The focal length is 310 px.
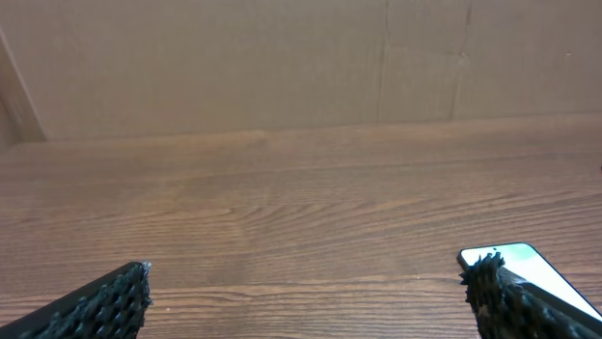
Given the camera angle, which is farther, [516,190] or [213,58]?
[213,58]

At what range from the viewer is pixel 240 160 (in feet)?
1.679

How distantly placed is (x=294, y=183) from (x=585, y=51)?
0.586 m

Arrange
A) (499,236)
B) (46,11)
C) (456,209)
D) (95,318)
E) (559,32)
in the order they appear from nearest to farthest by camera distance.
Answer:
(95,318) → (499,236) → (456,209) → (46,11) → (559,32)

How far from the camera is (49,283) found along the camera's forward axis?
1.018 ft

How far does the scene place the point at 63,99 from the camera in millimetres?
577

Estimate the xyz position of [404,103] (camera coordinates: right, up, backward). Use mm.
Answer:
(199, 126, -601)

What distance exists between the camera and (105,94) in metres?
0.574

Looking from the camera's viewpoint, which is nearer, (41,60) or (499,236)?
(499,236)

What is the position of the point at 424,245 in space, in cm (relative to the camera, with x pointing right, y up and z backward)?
(13.1, -8.0, -33.0)

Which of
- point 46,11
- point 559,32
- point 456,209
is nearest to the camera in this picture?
point 456,209

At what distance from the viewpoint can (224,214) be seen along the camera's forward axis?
1.288 ft

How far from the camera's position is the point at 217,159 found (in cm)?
51.9

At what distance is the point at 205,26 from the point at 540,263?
0.560 m

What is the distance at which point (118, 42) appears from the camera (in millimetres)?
533

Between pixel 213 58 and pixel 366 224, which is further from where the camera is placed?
pixel 213 58

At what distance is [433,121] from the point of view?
614mm

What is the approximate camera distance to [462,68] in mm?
572

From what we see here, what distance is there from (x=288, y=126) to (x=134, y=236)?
342mm

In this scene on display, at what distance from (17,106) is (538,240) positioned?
2.774ft

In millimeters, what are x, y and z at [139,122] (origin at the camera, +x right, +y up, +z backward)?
(-312, 91, -601)

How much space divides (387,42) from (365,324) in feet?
1.532

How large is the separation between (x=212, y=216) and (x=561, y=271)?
37.1cm
